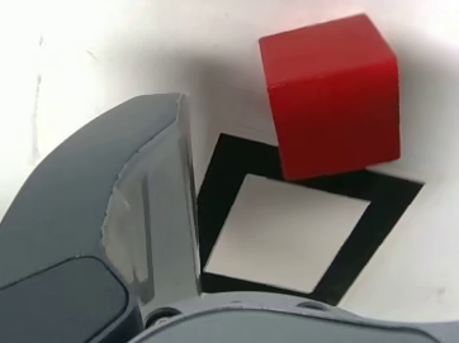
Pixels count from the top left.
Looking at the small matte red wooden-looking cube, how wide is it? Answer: 4.0 cm
